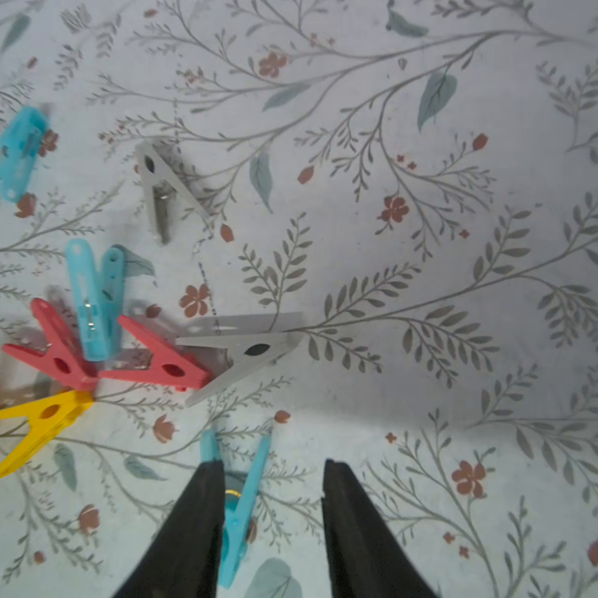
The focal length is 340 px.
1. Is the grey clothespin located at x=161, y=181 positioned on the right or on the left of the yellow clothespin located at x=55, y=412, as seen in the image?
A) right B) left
A
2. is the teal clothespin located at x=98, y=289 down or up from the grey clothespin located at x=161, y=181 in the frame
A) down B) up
A
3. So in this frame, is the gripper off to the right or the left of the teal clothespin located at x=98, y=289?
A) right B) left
A
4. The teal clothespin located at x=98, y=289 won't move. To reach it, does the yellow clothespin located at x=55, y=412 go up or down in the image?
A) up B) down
A
